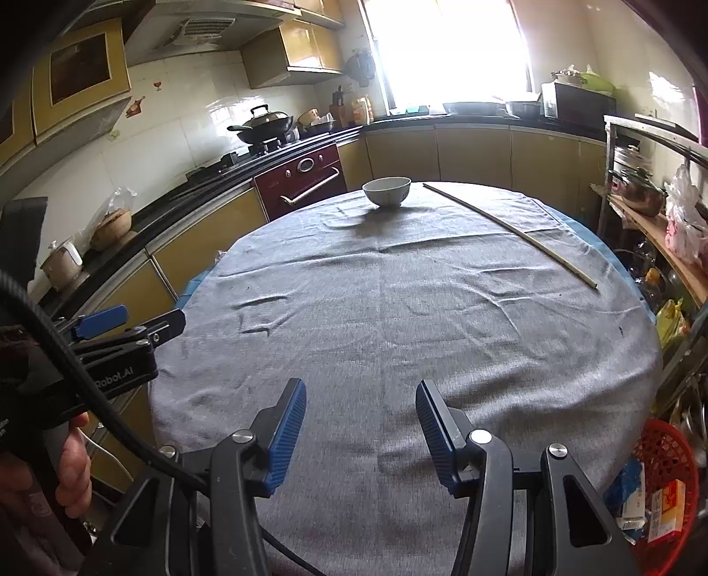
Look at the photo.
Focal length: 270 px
distance camera to the spot at (345, 99) ... 165.6 centimeters
the spot at (416, 142) ↔ the spot at (183, 131) distance ... 126.8 centimeters
the spot at (225, 112) camera distance ... 109.3 centimeters
